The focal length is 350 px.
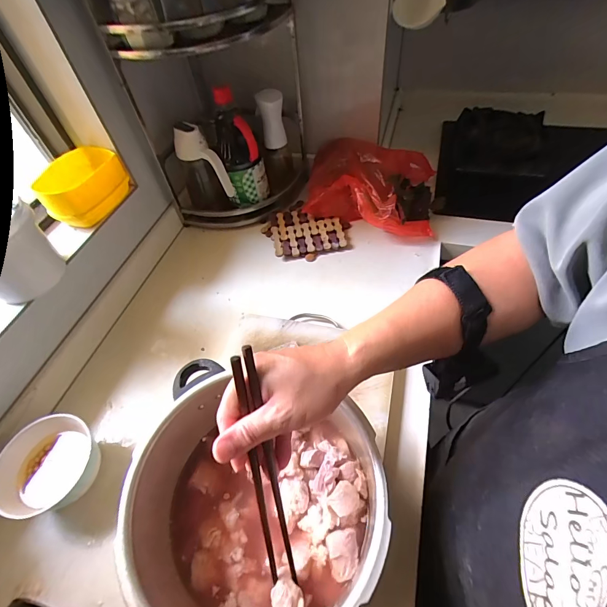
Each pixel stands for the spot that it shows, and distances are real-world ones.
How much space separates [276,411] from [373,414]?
272 millimetres

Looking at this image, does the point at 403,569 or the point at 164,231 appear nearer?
the point at 403,569

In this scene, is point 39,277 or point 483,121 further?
point 483,121

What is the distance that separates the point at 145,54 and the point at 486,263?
0.577 metres

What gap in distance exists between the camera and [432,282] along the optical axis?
322 millimetres

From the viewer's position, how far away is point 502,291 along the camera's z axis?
12.09 inches

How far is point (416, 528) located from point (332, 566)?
15.8 centimetres

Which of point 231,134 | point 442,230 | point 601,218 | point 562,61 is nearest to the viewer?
point 601,218

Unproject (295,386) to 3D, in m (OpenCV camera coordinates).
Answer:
(-0.006, 0.064, 0.269)

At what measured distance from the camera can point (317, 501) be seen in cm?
37.5

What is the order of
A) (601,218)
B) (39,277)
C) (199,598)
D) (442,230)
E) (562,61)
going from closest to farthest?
1. (601,218)
2. (199,598)
3. (39,277)
4. (442,230)
5. (562,61)

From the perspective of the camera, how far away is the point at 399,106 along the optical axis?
40.49 inches

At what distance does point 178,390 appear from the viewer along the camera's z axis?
38.9cm

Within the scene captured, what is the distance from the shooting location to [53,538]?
459mm

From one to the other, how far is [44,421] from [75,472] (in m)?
0.085

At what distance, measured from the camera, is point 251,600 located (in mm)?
337

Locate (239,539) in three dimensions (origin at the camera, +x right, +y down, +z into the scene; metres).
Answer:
(-0.067, 0.248, 0.366)

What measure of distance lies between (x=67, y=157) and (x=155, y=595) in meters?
0.660

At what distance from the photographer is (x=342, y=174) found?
750mm

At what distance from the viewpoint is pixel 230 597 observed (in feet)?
1.112

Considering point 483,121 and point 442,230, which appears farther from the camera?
point 483,121

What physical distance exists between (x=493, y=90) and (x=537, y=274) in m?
0.973

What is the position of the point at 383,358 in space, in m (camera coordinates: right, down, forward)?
(0.067, 0.046, 0.291)
